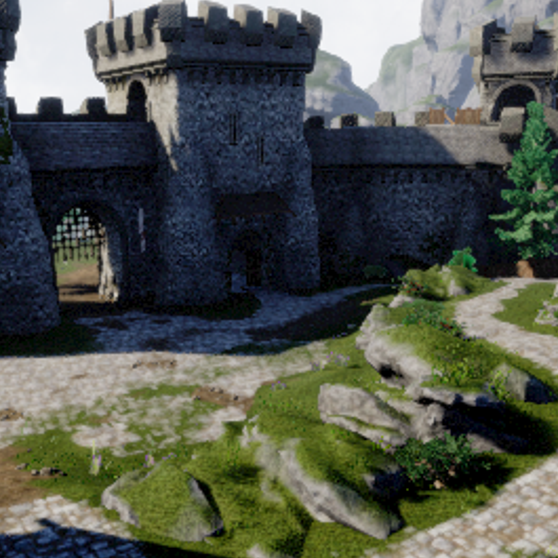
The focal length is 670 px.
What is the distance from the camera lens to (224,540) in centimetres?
1275

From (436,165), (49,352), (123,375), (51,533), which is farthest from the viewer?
(436,165)

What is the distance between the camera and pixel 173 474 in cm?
1426

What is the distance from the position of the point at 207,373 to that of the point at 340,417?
12274 millimetres

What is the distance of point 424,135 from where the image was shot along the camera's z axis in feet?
164

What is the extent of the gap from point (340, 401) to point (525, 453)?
4.59 metres

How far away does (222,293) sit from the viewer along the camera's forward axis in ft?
145

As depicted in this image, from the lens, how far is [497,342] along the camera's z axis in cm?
2358

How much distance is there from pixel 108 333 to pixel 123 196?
11.0 metres

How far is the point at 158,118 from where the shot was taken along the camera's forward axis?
142 feet

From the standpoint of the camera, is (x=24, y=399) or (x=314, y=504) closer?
(x=314, y=504)

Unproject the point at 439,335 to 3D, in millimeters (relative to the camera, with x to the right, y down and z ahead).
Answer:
(4604, 1767, 20055)

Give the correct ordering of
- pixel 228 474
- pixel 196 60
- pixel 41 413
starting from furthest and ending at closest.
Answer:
1. pixel 196 60
2. pixel 41 413
3. pixel 228 474

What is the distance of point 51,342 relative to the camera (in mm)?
34416

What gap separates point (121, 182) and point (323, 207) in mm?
16029

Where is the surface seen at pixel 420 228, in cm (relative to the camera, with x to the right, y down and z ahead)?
(1020, -338, 5176)

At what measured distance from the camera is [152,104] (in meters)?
43.6

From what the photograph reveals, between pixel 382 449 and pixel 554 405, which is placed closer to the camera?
pixel 382 449

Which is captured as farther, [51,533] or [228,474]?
[228,474]

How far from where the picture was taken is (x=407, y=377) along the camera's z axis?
19.8 meters

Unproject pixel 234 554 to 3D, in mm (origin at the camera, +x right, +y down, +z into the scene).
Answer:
(-846, 5255, 12166)

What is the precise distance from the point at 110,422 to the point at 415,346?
36.2 ft

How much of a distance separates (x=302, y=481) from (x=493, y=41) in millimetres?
45422
